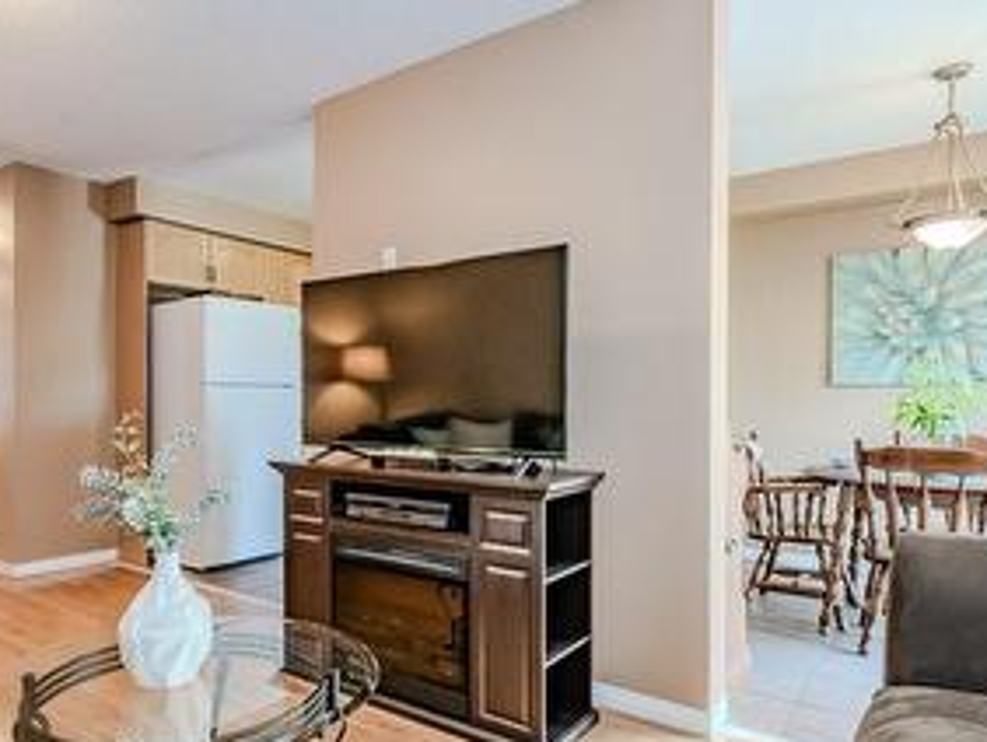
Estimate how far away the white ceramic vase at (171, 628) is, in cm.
176.0
